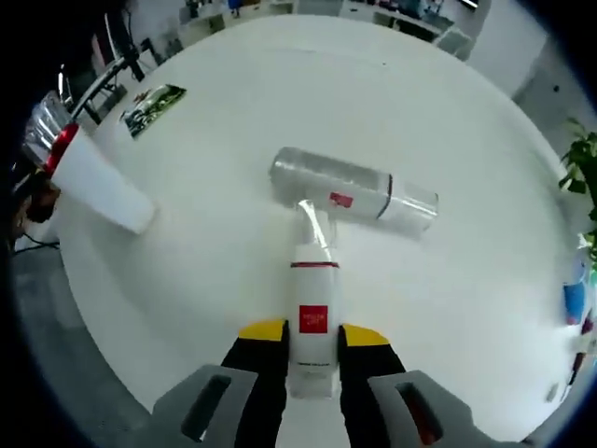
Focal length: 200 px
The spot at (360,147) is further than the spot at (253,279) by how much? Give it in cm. about 3.6 centimeters
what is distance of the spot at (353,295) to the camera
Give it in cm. about 13.0 centimeters
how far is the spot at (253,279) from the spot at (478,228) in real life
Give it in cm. about 21.5 centimeters
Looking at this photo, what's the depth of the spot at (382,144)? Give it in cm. about 17.3 centimeters
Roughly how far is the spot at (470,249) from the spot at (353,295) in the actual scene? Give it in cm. about 12.4 centimeters
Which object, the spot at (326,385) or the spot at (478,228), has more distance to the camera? the spot at (478,228)
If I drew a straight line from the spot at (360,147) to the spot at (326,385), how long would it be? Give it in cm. about 18.9 centimeters
